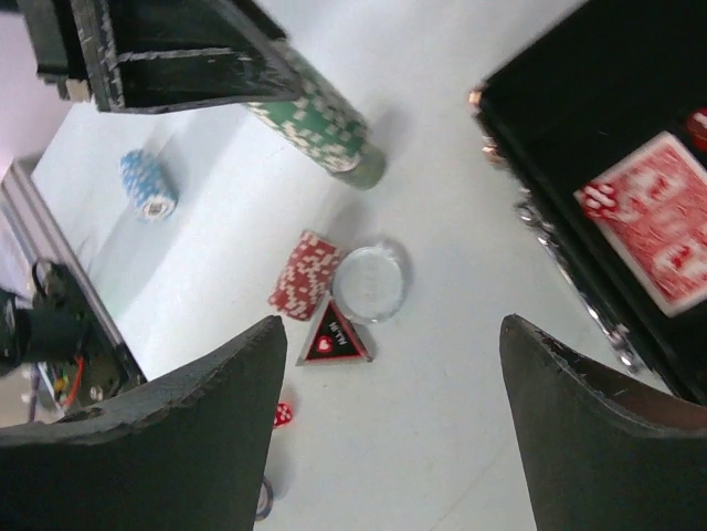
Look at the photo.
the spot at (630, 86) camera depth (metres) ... 0.282
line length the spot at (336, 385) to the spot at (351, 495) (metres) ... 0.086
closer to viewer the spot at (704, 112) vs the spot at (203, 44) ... spot at (203, 44)
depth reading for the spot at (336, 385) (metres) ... 0.398
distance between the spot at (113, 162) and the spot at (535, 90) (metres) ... 0.506
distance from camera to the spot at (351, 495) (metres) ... 0.377
